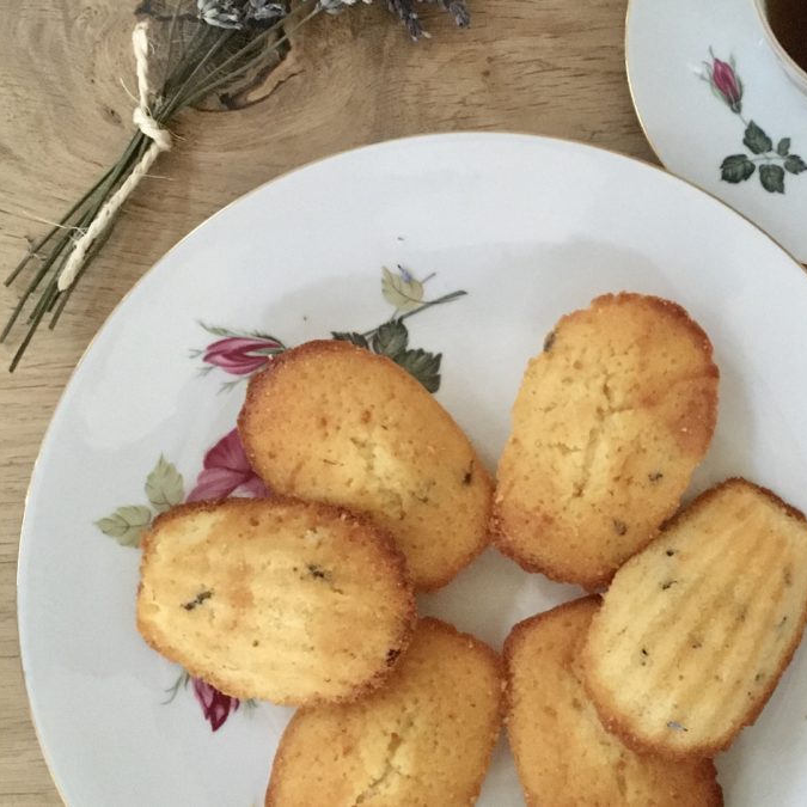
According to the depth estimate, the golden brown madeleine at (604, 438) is 0.336 m from the camera.
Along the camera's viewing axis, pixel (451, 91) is 0.375 m out.
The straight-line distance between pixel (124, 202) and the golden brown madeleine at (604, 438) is 0.157 m.
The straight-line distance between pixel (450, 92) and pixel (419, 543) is 0.132 m.
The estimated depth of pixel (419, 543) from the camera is 0.341 m.
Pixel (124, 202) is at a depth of 0.372 m.
